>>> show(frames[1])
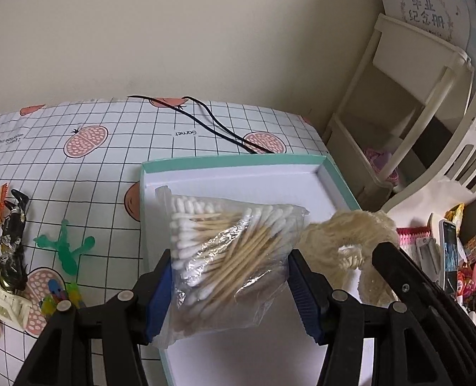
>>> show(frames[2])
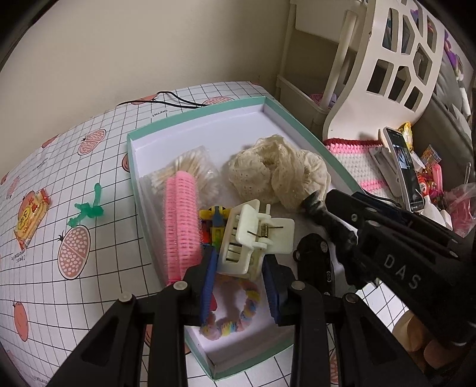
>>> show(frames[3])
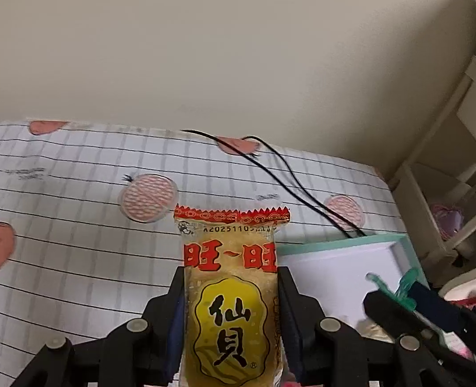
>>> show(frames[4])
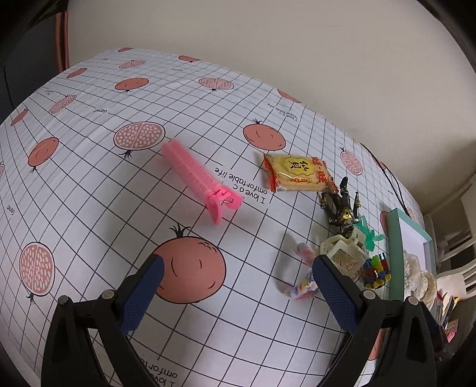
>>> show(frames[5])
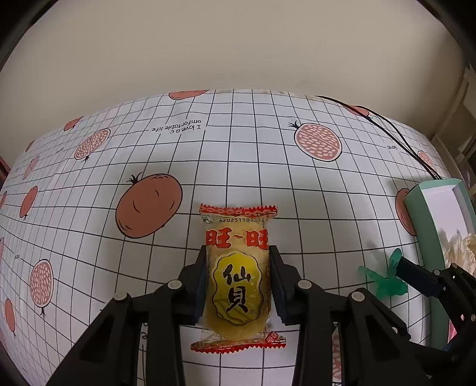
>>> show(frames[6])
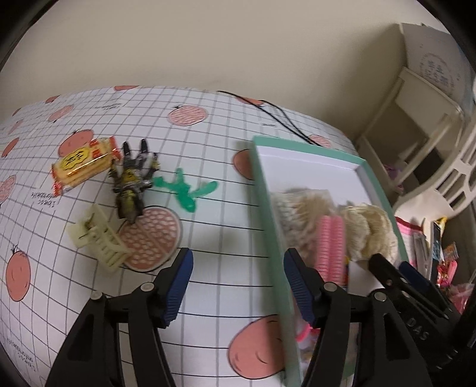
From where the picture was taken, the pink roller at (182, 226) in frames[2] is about 12 cm away.
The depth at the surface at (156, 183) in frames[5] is 16 cm.
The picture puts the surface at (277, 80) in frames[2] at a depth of 41 cm.
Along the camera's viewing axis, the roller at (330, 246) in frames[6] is 13 cm out.
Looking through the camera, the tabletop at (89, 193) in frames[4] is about 15 cm away.
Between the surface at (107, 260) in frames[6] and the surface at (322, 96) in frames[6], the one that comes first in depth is the surface at (107, 260) in frames[6].
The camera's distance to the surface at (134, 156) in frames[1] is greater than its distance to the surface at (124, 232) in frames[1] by 6 cm.
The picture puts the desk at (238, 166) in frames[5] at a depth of 16 cm.
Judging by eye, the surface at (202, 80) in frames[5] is 26 cm from the camera.
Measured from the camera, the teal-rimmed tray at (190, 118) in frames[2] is 24 cm away.
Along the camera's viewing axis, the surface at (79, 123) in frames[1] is 25 cm out.
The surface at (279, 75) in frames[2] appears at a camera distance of 40 cm.
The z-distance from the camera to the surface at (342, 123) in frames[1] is 44 cm.
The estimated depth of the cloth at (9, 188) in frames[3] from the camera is 24 cm.
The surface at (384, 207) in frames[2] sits 10 cm from the camera.
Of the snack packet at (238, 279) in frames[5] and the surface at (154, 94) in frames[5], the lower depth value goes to the snack packet at (238, 279) in frames[5].
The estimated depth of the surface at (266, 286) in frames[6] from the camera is 15 cm.
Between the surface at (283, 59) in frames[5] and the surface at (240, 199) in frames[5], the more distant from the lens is the surface at (283, 59) in frames[5].
